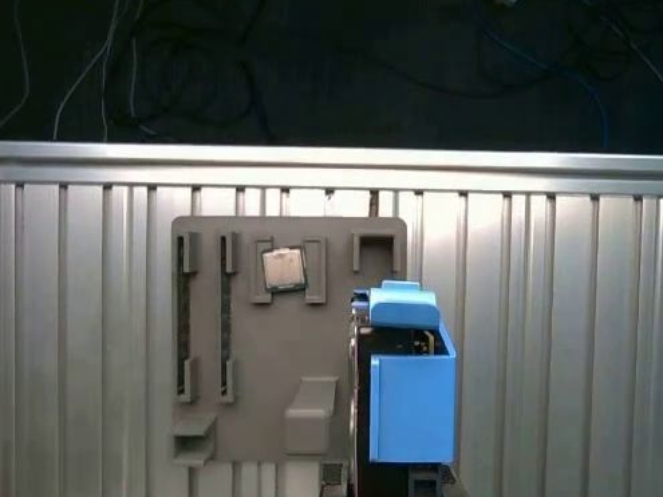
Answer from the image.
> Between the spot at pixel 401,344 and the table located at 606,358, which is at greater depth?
the table located at 606,358
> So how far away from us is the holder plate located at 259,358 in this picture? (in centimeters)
46.9 cm
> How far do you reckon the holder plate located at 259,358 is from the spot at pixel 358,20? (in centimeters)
108.6 cm
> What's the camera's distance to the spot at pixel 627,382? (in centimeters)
45.9 cm
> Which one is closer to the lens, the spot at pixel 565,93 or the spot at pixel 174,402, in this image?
the spot at pixel 174,402
